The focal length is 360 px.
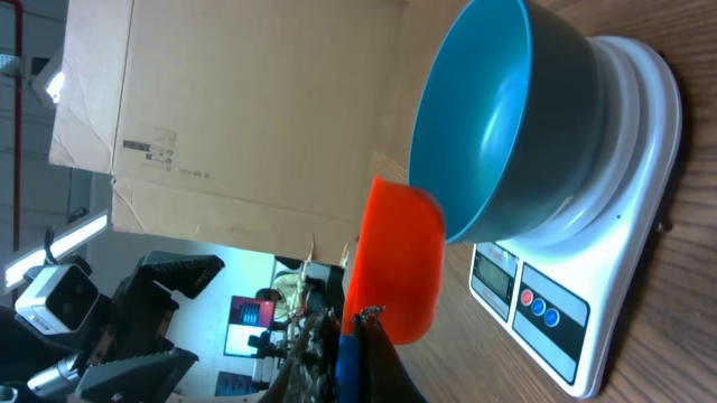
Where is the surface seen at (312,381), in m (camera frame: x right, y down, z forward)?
(-0.007, 0.030, 0.060)

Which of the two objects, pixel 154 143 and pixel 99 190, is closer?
pixel 154 143

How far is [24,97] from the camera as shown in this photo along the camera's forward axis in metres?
2.844

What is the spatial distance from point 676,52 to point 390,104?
721mm

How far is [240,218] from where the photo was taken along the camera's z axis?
105.8cm

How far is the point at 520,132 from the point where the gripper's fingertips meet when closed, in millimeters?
122

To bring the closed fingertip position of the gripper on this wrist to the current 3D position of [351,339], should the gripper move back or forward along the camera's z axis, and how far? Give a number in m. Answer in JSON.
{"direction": "back", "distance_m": 0.020}

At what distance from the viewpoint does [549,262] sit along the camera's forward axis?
0.245 m

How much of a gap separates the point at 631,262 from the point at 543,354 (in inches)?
3.50

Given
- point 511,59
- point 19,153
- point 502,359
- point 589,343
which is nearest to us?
point 589,343

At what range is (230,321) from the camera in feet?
10.698

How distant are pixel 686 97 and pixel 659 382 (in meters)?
0.152

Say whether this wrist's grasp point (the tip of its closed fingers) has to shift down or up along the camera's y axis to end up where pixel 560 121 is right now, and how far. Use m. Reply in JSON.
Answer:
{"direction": "up", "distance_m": 0.072}

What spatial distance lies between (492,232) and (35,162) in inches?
154.14

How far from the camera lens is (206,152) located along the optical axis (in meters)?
0.994

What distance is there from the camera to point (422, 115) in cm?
32.2

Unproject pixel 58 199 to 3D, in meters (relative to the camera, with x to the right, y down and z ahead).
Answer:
(-2.576, 0.003, 3.129)

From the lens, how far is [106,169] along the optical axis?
38.24 inches

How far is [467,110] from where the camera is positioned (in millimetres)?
315

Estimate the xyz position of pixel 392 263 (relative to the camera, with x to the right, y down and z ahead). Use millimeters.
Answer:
(12, 21, 118)

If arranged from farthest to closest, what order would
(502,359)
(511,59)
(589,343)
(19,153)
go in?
(19,153)
(502,359)
(511,59)
(589,343)

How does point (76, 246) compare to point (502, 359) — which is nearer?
point (502, 359)

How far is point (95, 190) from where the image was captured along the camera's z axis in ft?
10.348

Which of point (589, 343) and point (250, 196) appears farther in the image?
point (250, 196)

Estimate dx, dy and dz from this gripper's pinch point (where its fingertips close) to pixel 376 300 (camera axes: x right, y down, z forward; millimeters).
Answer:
(7, -2, 22)

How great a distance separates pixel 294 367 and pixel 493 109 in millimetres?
293

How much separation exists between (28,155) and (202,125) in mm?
3032
